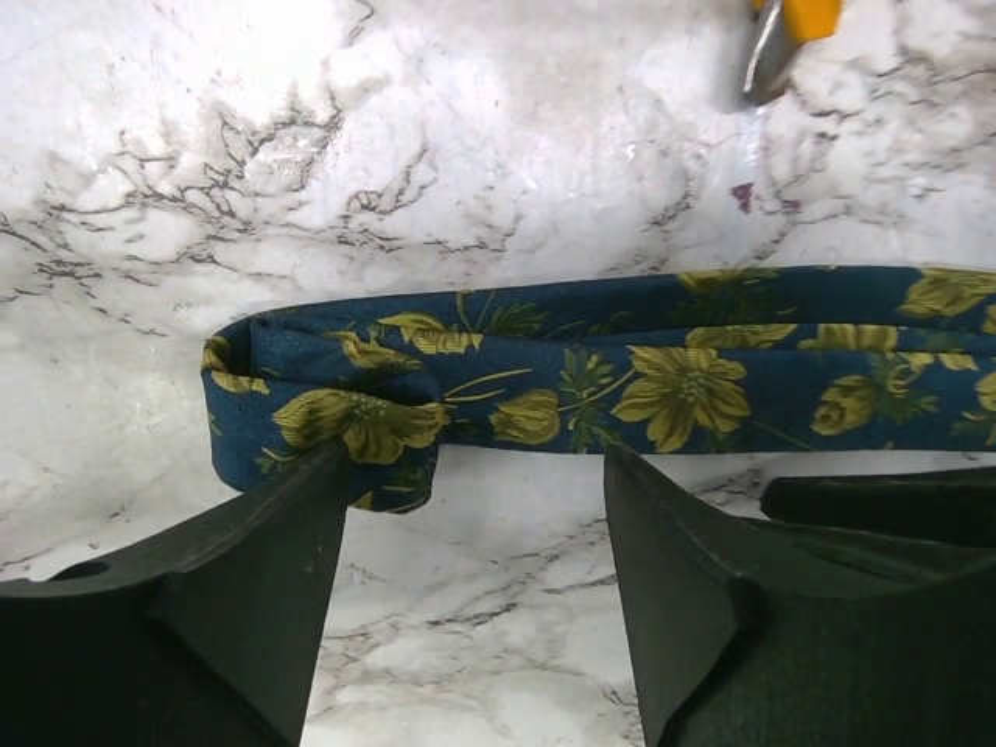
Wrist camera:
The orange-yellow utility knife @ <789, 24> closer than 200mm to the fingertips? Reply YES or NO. YES
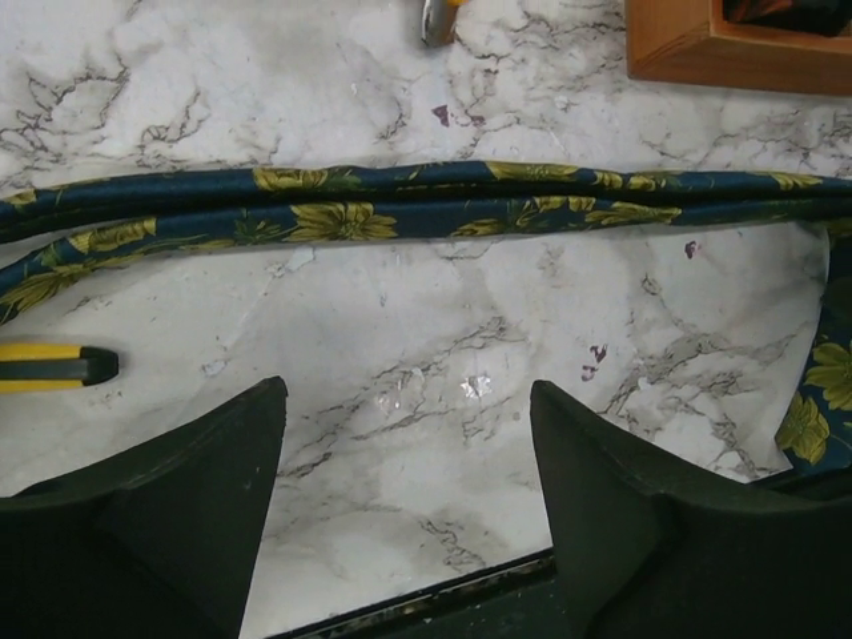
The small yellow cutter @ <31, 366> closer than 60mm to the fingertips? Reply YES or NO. NO
